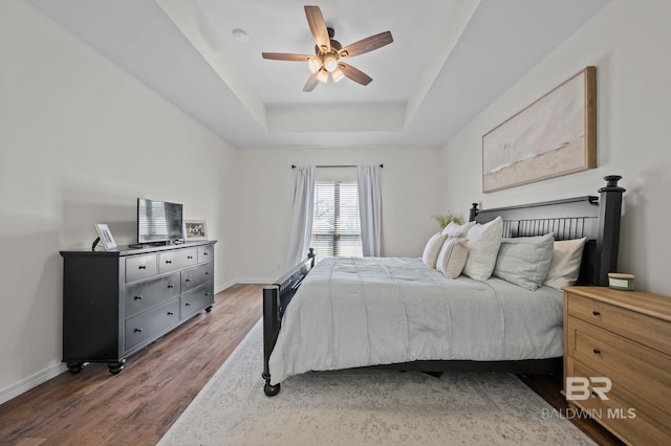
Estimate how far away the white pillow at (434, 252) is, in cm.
277.7
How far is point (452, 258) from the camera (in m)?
2.24
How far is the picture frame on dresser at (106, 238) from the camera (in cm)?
226.2
